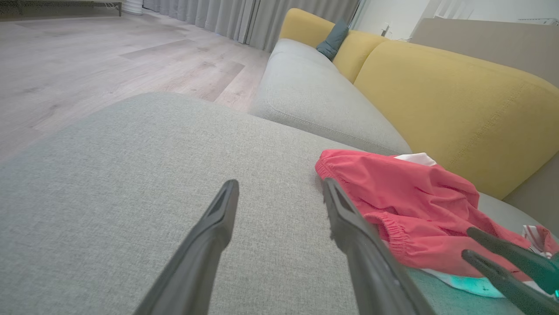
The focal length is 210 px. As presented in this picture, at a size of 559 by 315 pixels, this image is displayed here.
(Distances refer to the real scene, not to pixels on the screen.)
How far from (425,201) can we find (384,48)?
4.357ft

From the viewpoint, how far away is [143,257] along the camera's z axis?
0.164 meters

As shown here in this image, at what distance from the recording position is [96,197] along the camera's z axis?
0.620 ft

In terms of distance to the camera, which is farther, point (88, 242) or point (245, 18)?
point (245, 18)

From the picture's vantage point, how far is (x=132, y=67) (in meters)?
1.299

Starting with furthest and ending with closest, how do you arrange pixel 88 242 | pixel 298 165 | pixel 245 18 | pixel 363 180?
1. pixel 245 18
2. pixel 298 165
3. pixel 363 180
4. pixel 88 242

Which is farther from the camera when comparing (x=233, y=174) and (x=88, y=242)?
(x=233, y=174)

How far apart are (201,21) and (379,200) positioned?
12.677 feet

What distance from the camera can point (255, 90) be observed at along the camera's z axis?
1.704 meters

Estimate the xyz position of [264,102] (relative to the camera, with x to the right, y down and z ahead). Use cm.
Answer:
(-4.5, -19.9, 65.6)

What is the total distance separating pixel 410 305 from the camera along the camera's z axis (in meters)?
0.051

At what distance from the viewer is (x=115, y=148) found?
244 millimetres

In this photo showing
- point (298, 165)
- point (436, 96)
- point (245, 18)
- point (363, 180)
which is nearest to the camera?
point (363, 180)

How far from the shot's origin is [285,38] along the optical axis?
2.530 m

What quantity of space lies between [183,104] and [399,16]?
7.277ft

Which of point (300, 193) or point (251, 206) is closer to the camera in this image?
point (251, 206)

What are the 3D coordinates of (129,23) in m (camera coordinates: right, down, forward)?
(-1.524, -1.454, 2.085)

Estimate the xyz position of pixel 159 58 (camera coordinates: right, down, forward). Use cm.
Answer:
(-90.0, -81.5, 157.3)

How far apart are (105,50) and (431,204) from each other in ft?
6.343

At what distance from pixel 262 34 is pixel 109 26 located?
206.0 centimetres

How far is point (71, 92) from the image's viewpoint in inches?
35.31

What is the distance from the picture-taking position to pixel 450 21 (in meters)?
1.212

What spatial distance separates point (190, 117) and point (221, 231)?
1.039ft
